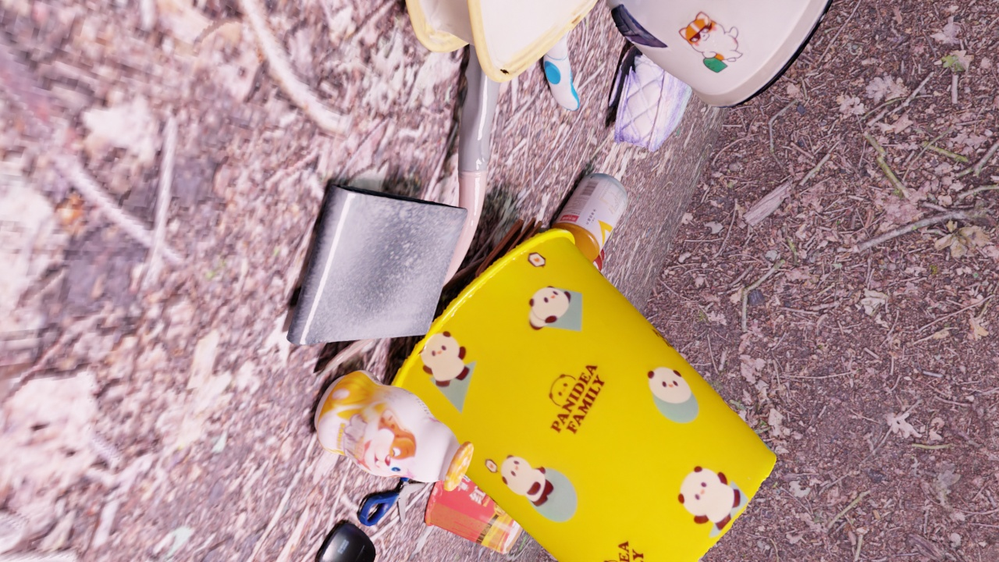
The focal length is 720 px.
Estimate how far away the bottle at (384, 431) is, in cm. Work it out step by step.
Endpoints: (320, 398), (466, 472)
Real size ≈ 11.4 cm
Size in the image = √((466 - 320)² + (472 - 398)²) = 164 px
Depth = focal length · real size / size in the image = 720 · 11.4 / 164 = 50.0 cm
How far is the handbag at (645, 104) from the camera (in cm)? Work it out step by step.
Endpoints: (647, 57), (618, 142)
Real size ≈ 11.8 cm
Size in the image = √((647 - 618)² + (142 - 57)²) = 90 px
Depth = focal length · real size / size in the image = 720 · 11.8 / 90 = 94.4 cm
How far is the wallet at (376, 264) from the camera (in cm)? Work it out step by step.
Endpoints: (374, 191), (335, 342)
Real size ≈ 9.9 cm
Size in the image = √((374 - 335)² + (342 - 191)²) = 156 px
Depth = focal length · real size / size in the image = 720 · 9.9 / 156 = 45.7 cm
